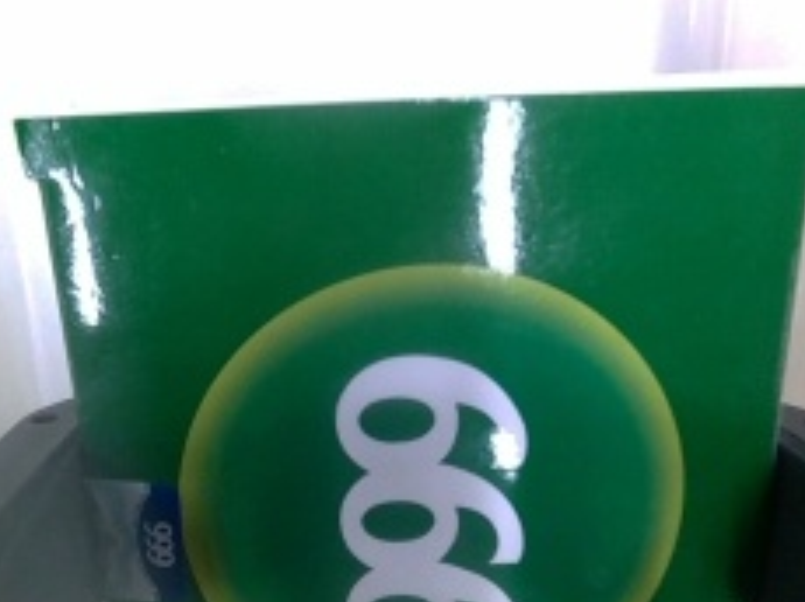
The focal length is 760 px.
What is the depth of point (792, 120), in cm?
6.9
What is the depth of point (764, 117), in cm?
6.9
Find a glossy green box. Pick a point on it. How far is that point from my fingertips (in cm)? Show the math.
Where the fingertips would meet: pixel (409, 432), depth ≈ 11.2 cm
Glossy green box: pixel (544, 239), depth ≈ 7.0 cm
Forward = object depth - fingertip depth = 7.0 - 11.2 = -4.2 cm
Right of the fingertips ≈ 0.9 cm
Down from the fingertips ≈ -2.0 cm
Straight-line distance = √(forward² + right² + down²) = √((-4.2)² + 0.9² + (-2.0)²) = 4.7 cm
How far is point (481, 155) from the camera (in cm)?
6.8
